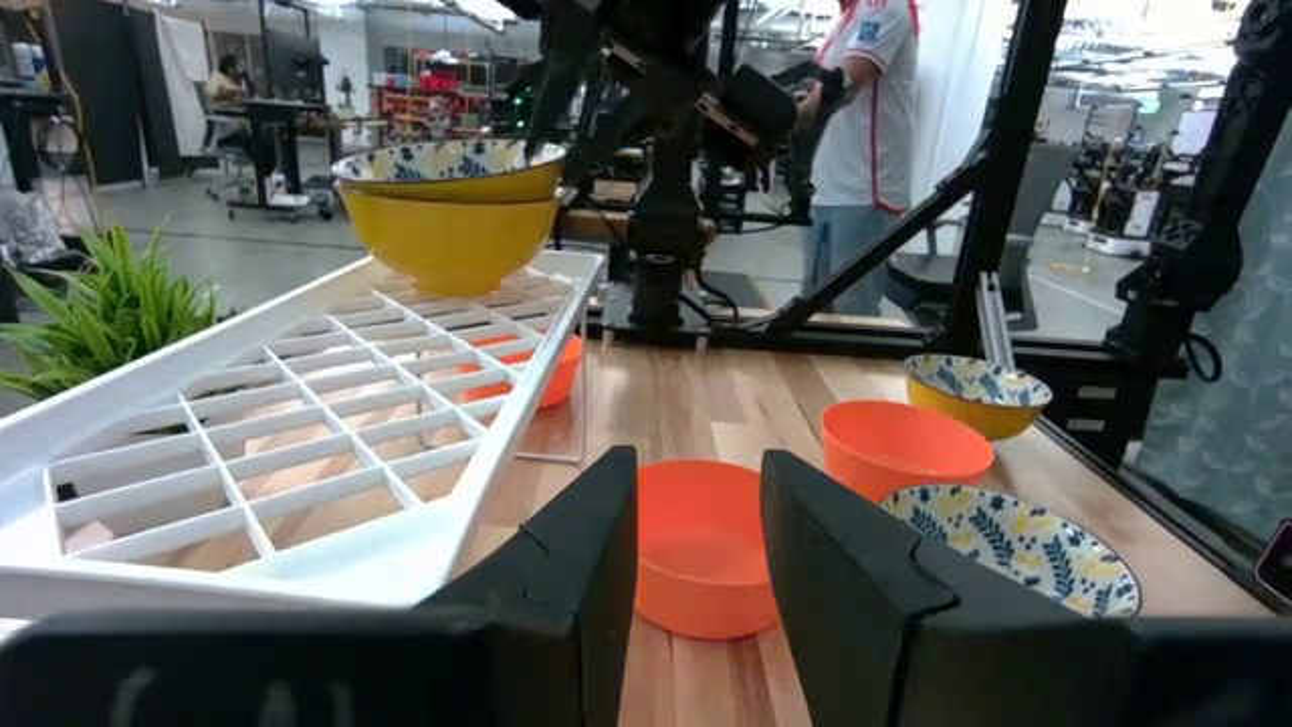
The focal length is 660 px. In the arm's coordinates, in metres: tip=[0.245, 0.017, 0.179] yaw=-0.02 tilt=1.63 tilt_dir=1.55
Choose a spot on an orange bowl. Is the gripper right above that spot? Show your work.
Orange bowl: pixel (707, 598)
Spot straight below the gripper: below the picture
Offset right in the picture ≈ 0.026 m
Offset up in the picture ≈ 0.171 m
Picture right, in the arm's axes = (cos(yaw), sin(yaw)) = (cos(-0.02), sin(-0.02)) = (1.000, -0.020)
Picture up, in the arm's axes = (-sin(yaw), cos(yaw)) = (0.020, 1.000)
Move = offset right × picture right + offset up × picture up = 0.026 × (1.000, -0.020) + 0.171 × (0.020, 1.000) = (0.029, 0.170) m
Target = tip + move = (0.245, 0.017) + (0.029, 0.170) = (0.274, 0.187) m
Length of the move = √(0.029² + 0.170²) = 0.172 m
Lined up (within 0.02 m)? 0.172 ≥ 0.02, so no
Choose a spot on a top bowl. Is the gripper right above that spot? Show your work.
Top bowl: pixel (505, 180)
Spot straight below the gripper: below the picture
Offset right in the picture ≈ -0.085 m
Offset up in the picture ≈ 0.228 m
Picture right, in the arm's axes = (cos(yaw), sin(yaw)) = (cos(-0.02), sin(-0.02)) = (1.000, -0.020)
Picture up, in the arm's axes = (-sin(yaw), cos(yaw)) = (0.020, 1.000)
Move = offset right × picture right + offset up × picture up = -0.085 × (1.000, -0.020) + 0.228 × (0.020, 1.000) = (-0.080, 0.230) m
Target = tip + move = (0.245, 0.017) + (-0.080, 0.230) = (0.165, 0.247) m
Length of the move = √((-0.080)² + 0.230²) = 0.244 m
Lined up (within 0.02 m)? 0.244 ≥ 0.02, so no
